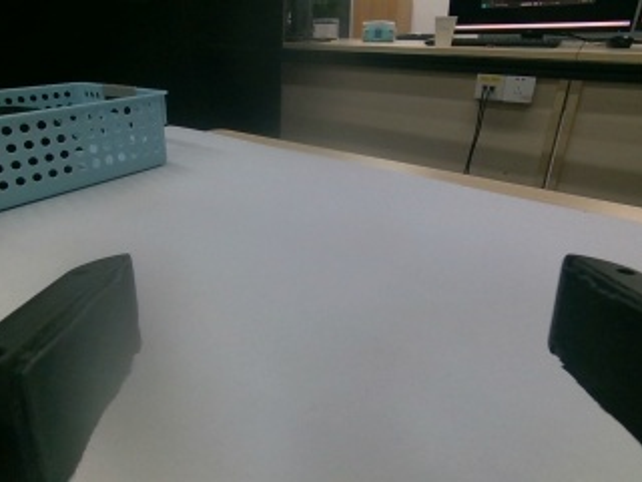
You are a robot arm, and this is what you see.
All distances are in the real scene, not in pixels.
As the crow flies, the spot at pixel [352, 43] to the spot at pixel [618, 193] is 1.016 metres.
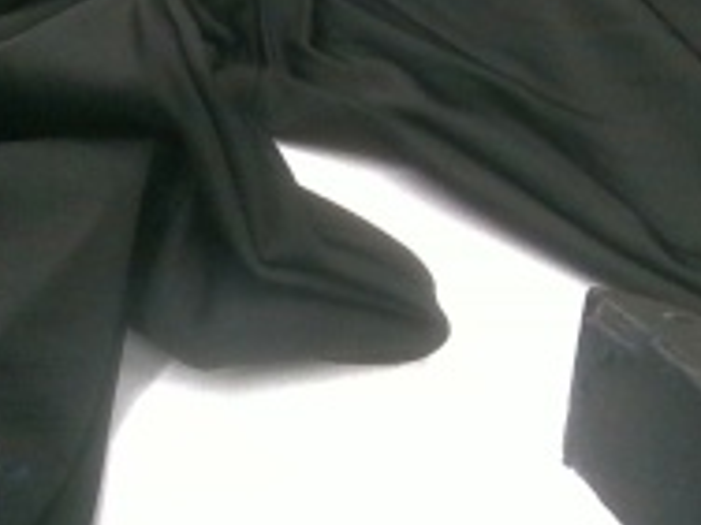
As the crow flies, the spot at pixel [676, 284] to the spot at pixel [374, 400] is 0.083 metres.
